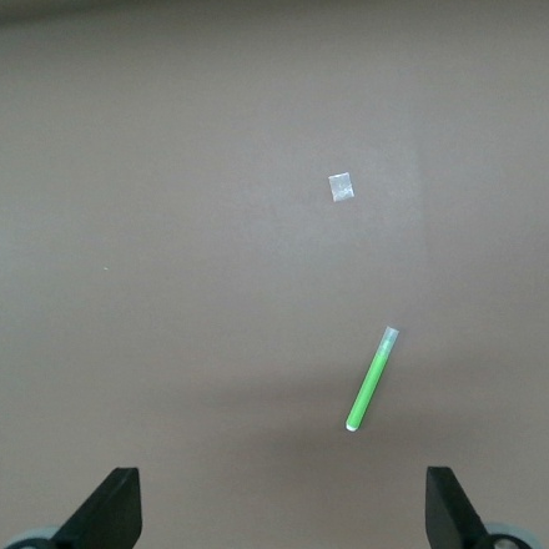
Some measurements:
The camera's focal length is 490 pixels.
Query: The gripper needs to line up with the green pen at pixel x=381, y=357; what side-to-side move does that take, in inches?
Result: right: 3.5 inches
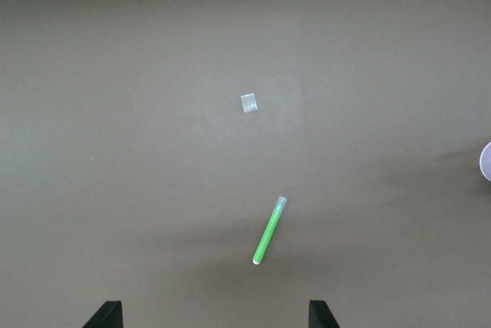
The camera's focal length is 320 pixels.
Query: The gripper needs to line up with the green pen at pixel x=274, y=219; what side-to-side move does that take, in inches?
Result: right: 3.1 inches
